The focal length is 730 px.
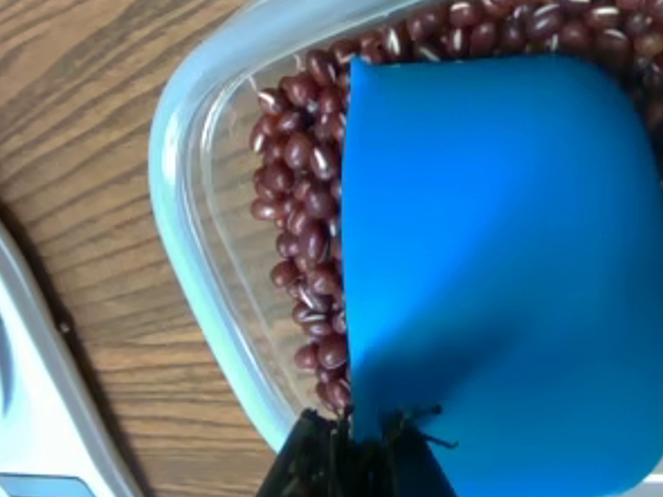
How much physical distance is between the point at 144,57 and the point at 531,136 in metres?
0.160

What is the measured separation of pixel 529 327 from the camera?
0.341 feet

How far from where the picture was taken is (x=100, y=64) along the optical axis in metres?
0.246

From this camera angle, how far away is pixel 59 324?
31.1 cm

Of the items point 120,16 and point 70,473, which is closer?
point 120,16

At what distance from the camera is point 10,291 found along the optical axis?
29.1 centimetres

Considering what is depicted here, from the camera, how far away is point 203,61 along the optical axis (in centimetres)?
13.5

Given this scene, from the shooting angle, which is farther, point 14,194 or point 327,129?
point 14,194

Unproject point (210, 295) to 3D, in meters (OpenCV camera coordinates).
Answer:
(-0.026, 0.010, 0.160)

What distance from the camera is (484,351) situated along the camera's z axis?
0.104 meters

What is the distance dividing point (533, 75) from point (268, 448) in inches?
8.15

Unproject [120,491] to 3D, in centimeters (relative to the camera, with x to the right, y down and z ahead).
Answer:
(-8.9, 10.2, 32.3)

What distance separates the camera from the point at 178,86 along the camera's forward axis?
140 mm

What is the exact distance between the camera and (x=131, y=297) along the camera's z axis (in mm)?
289

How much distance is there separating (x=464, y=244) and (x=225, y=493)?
0.787 ft

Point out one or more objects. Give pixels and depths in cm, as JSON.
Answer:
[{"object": "small blue scoop", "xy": [506, 275], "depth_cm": 10.4}]

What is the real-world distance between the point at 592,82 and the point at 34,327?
0.246 meters

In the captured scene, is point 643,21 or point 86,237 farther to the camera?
point 86,237
